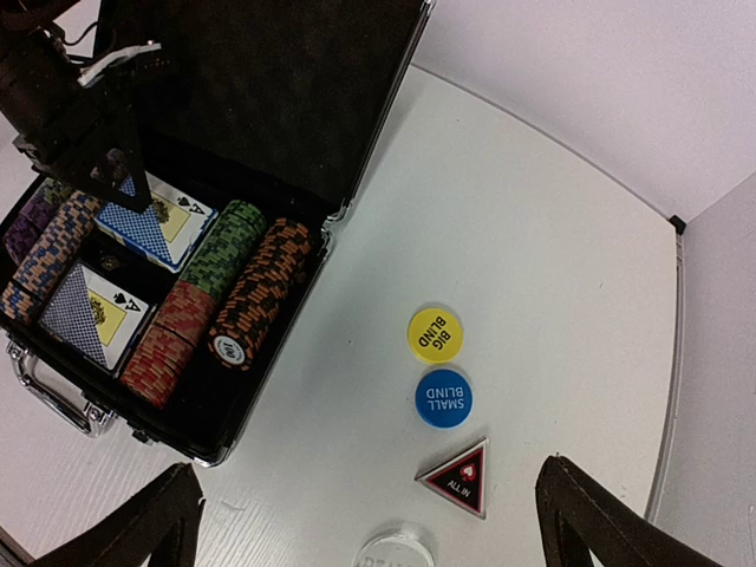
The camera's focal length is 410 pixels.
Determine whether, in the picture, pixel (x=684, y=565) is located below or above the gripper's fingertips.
Below
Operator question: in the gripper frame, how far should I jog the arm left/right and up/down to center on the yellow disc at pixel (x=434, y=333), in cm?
Right: 5.9 centimetres; down: 10.5 centimetres
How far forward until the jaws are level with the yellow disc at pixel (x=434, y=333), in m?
About 0.231 metres
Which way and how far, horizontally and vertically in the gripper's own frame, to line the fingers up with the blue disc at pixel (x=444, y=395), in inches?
Right: 2.6 inches; down: 5.5 inches
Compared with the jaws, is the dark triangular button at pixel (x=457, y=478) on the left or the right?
Right
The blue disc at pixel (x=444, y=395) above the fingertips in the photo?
Yes
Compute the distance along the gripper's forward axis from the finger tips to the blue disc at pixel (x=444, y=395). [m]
About 0.190 metres
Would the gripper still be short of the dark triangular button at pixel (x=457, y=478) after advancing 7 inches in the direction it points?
No
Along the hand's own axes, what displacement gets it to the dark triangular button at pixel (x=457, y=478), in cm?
Right: 7.3 centimetres; down: 18.4 centimetres; forward: 13.5 centimetres
